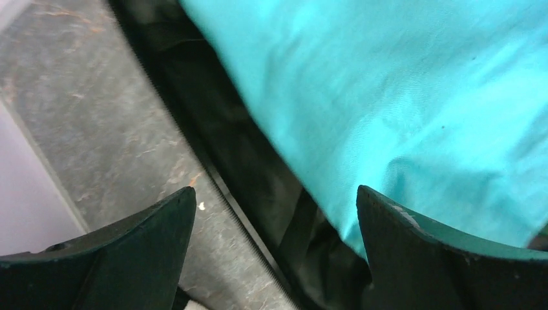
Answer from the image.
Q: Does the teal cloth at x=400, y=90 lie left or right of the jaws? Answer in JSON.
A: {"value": "right"}
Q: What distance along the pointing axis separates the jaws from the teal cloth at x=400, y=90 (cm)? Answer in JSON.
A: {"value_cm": 5.6}
